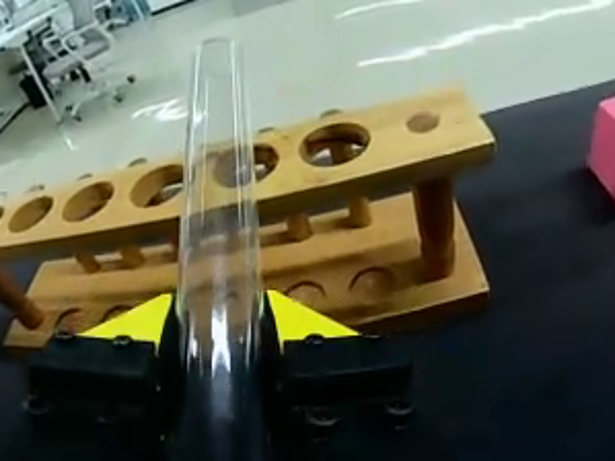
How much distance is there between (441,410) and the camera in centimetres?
14.3

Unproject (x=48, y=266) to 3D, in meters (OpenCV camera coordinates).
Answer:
(-0.157, 0.029, 0.235)

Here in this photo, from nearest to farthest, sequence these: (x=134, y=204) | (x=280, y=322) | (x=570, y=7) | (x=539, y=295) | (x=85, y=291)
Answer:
1. (x=280, y=322)
2. (x=134, y=204)
3. (x=539, y=295)
4. (x=85, y=291)
5. (x=570, y=7)

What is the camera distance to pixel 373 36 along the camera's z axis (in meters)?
2.329

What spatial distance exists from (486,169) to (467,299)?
3.57 inches

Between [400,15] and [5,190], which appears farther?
[400,15]

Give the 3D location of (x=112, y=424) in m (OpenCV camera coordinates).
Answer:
(-0.033, 0.037, 0.068)

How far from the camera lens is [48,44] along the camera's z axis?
8.287ft

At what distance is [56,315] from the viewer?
201mm

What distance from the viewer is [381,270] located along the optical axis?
0.183 meters

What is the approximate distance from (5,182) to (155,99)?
1098 mm

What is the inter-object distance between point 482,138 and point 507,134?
5.71 inches

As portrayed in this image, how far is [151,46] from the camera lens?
338.5 centimetres

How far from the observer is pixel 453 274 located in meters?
0.171

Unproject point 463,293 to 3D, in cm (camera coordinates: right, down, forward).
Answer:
(6.2, 2.7, 16.4)

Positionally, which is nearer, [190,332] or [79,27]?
[190,332]

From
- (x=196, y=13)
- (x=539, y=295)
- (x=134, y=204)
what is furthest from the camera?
(x=196, y=13)

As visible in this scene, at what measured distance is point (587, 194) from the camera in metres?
0.189

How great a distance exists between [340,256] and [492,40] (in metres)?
2.244

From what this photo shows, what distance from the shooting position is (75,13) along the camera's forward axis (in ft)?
8.017

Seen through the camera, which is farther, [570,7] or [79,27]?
[79,27]

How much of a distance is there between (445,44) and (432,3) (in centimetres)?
66.9

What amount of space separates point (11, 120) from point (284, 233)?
3922 mm
